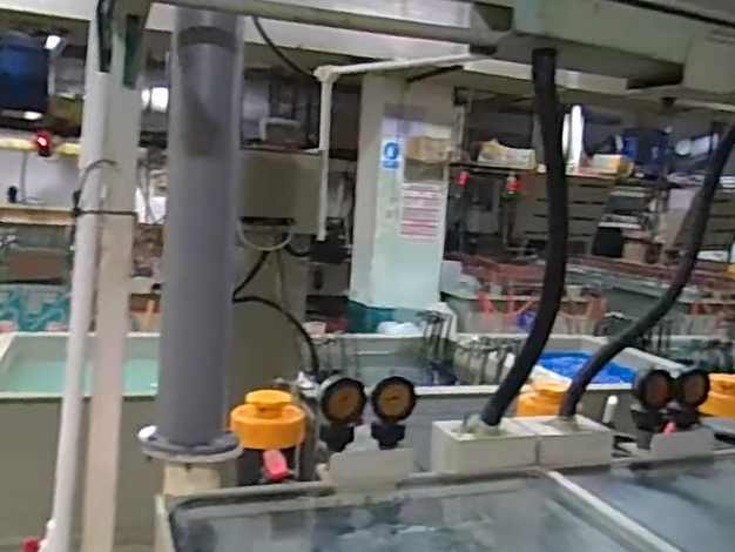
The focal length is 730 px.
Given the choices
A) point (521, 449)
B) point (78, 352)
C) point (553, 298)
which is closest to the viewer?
point (78, 352)

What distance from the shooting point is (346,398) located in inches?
45.82

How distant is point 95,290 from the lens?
1.018 meters

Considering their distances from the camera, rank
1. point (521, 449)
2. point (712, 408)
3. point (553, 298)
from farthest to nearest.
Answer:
point (712, 408), point (521, 449), point (553, 298)

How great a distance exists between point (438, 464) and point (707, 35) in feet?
2.758

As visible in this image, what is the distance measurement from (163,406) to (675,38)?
1022mm

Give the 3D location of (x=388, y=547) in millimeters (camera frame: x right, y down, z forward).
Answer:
(29, 382, 1021)

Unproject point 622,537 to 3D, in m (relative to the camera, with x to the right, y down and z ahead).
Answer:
(0.360, 0.369, 1.025)

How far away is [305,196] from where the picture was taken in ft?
7.134

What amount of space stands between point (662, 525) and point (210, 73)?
991 millimetres

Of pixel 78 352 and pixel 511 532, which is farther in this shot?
pixel 511 532

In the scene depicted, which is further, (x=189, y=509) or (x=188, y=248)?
(x=188, y=248)

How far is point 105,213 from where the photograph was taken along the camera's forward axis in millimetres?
1004

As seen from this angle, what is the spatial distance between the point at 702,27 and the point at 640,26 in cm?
9.8

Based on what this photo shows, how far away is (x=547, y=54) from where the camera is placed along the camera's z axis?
1.107 metres

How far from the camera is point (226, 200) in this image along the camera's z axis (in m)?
1.170

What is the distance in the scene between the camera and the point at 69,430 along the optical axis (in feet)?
3.393

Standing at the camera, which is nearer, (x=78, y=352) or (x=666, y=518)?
(x=78, y=352)

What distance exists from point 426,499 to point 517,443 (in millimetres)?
197

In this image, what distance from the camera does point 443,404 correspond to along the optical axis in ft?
6.395

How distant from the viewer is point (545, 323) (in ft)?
3.878

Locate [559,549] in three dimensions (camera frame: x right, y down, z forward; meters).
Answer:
(0.315, 0.448, 1.193)

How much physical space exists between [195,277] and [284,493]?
1.212 feet
